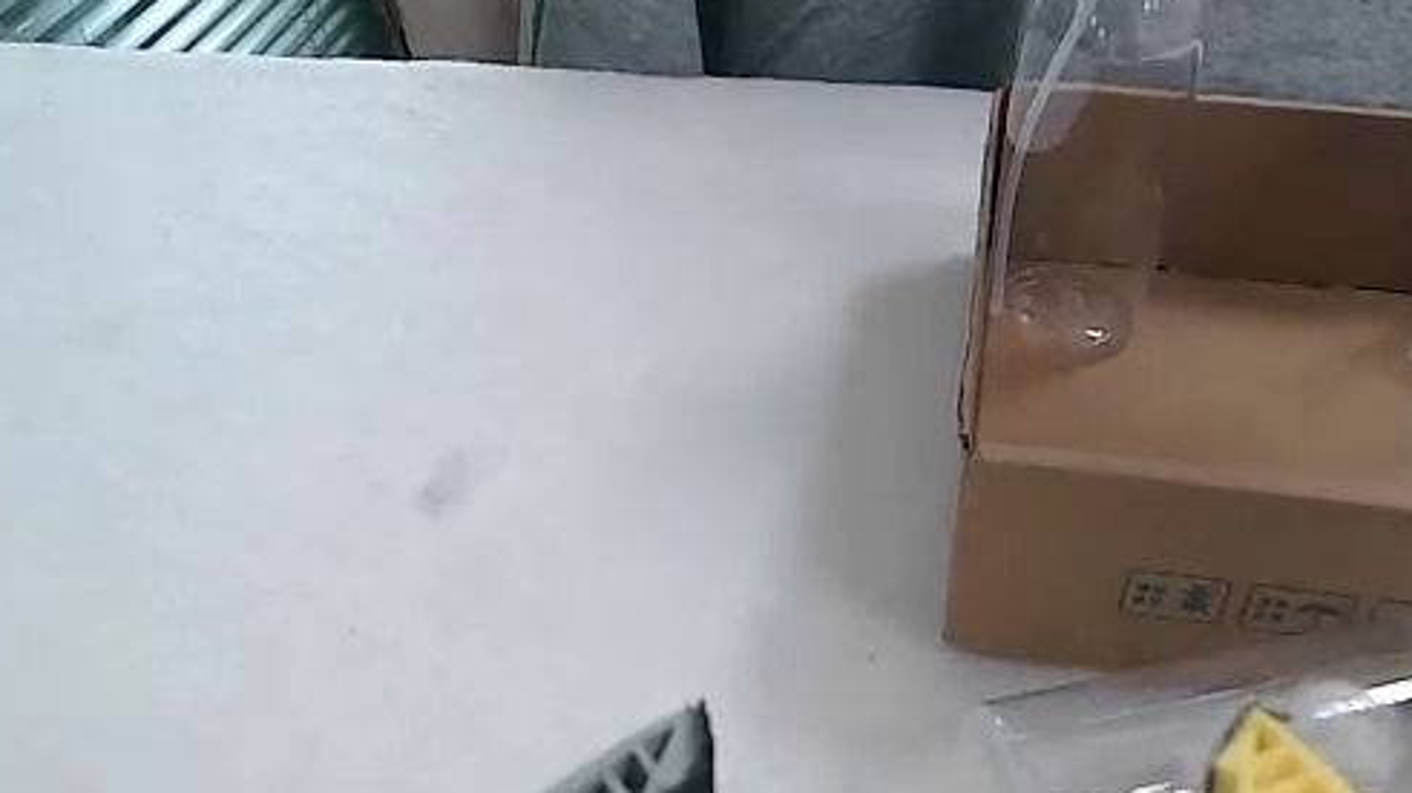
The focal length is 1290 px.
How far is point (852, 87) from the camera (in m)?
0.480
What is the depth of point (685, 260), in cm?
39.4
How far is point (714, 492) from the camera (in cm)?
32.6
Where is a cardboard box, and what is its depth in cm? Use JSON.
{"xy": [1229, 530], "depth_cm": 24.4}
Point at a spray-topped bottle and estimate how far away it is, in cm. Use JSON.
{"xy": [1114, 18], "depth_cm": 30.0}
